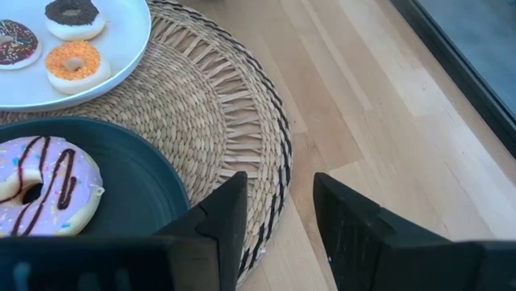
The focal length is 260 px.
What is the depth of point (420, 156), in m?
0.29
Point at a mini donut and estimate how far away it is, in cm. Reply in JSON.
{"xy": [77, 67], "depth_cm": 23.0}
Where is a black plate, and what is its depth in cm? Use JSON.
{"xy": [143, 201], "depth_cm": 20.7}
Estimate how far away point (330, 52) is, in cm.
34.0
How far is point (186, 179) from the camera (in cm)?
23.0
